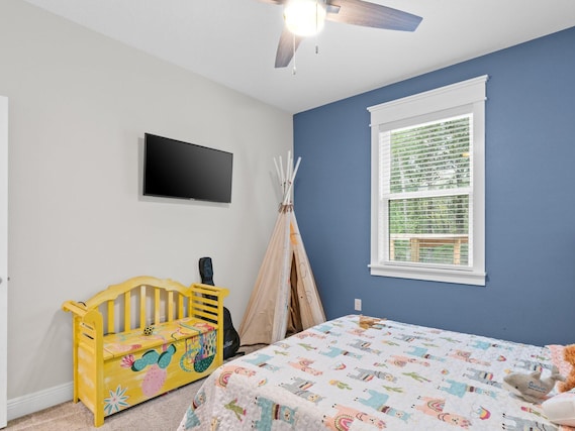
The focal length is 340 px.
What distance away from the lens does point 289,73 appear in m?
3.07

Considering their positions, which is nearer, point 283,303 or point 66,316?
point 66,316

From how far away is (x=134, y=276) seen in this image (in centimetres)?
271

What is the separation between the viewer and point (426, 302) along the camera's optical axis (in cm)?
300

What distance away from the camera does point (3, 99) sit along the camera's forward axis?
202 cm

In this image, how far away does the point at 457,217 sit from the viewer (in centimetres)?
289

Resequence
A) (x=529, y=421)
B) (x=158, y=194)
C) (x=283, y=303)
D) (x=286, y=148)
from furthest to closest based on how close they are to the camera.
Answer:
1. (x=286, y=148)
2. (x=283, y=303)
3. (x=158, y=194)
4. (x=529, y=421)

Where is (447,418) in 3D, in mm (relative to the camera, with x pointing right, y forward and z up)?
(552, 1159, -702)

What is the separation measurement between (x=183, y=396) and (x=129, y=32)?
265 centimetres

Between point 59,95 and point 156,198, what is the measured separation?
956mm

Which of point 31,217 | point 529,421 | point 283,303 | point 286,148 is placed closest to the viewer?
point 529,421

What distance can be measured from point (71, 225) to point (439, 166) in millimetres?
2940

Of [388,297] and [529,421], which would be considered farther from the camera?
[388,297]

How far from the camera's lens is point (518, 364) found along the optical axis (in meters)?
1.59

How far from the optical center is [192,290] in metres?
3.00

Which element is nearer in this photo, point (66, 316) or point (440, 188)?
point (66, 316)

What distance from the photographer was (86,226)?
8.09 feet

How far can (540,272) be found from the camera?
2.44m

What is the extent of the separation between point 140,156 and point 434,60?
254 cm

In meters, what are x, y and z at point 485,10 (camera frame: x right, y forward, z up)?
(1.28, 2.16, 1.33)

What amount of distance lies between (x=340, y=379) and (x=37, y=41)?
8.95ft

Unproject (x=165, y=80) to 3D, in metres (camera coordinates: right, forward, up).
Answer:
(-1.03, 2.91, 1.14)

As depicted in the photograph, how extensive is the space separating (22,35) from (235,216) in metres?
2.08
